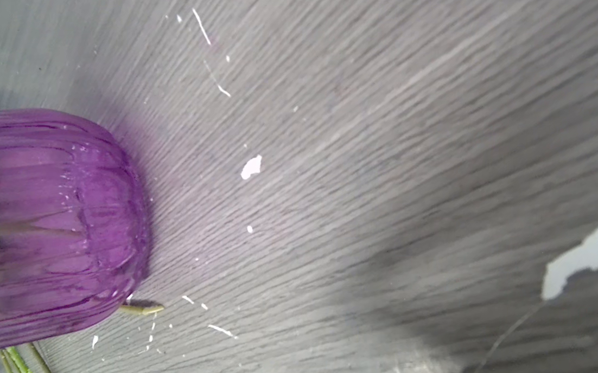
**Question:** camera to the spot at pixel (112, 123) distance pls
In millimetres, please.
**Answer:** 215mm

**Question:** Which is nearest the camera out of the spot at pixel (90, 308) and the spot at pixel (555, 160)?
**Answer:** The spot at pixel (555, 160)

**Question:** How far is the spot at pixel (590, 68) from me, looking through this camera? In millimetres, please.
**Answer:** 65mm

**Question:** Measure how far the spot at pixel (126, 50) and the spot at pixel (590, 68) are from each other. In millimetres, please.
**Answer:** 196mm

**Question:** How far away from the viewer does the spot at pixel (137, 218) sit? In millimetres, please.
**Answer:** 195mm

**Question:** depth of the spot at pixel (152, 238)
In millimetres, please.
**Answer:** 200mm

**Question:** How far is the spot at pixel (126, 50) from me, looking through this camera? In millimetres, please.
**Answer:** 197mm

